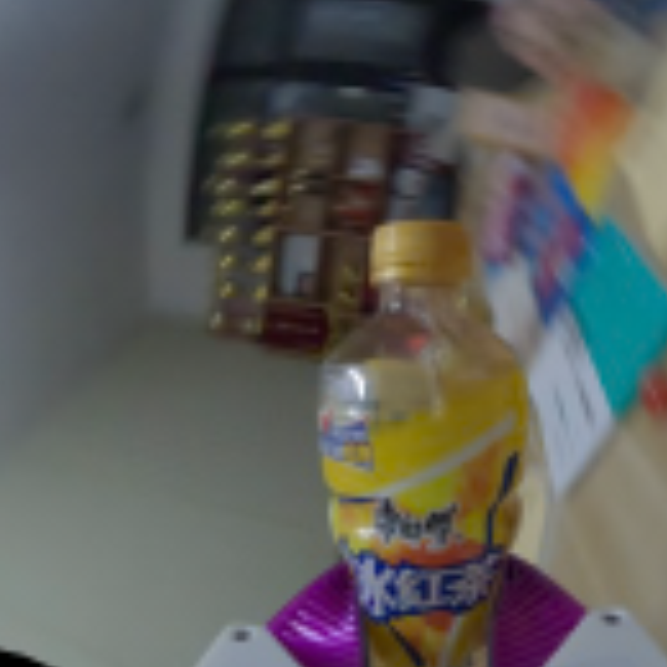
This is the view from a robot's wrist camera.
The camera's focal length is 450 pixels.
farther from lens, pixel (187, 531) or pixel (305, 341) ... Pixel (305, 341).
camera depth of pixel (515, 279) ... 0.7 m.
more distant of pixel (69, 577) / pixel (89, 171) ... Pixel (89, 171).
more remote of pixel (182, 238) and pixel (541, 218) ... Pixel (182, 238).
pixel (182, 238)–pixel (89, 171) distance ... 1.1 m.
